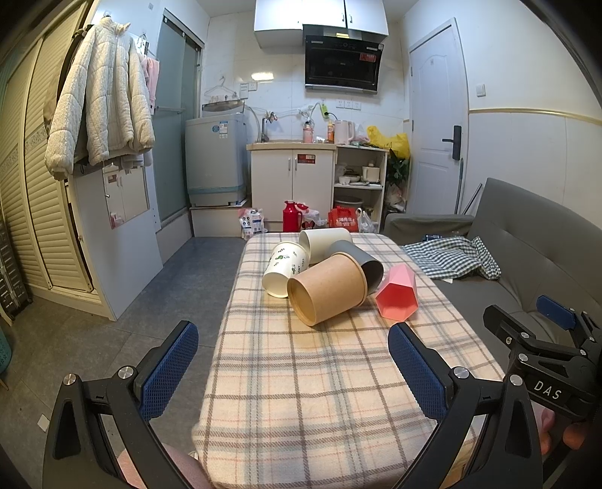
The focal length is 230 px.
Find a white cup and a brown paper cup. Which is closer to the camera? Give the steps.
White cup: at (289, 258), depth ≈ 38.3 cm
Brown paper cup: at (324, 291), depth ≈ 29.4 cm
Compare the depths: 29.4 < 38.3
Closer to the camera: brown paper cup
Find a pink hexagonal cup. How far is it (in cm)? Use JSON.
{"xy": [396, 298], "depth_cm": 32.2}
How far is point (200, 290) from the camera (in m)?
1.276
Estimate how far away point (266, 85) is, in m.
1.840
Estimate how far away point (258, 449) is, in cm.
16.0
